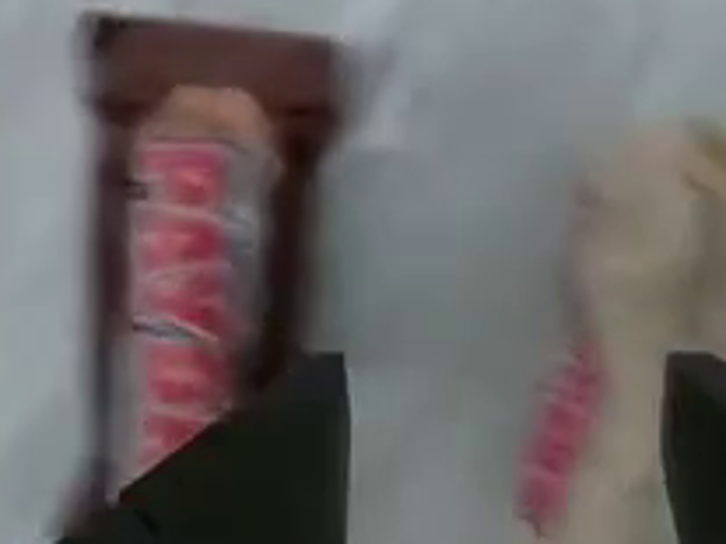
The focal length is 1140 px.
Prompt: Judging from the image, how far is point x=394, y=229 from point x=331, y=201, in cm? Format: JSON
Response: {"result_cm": 1.1}

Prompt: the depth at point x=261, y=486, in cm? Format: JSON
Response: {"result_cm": 7.7}

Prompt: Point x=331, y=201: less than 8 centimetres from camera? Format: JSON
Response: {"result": false}

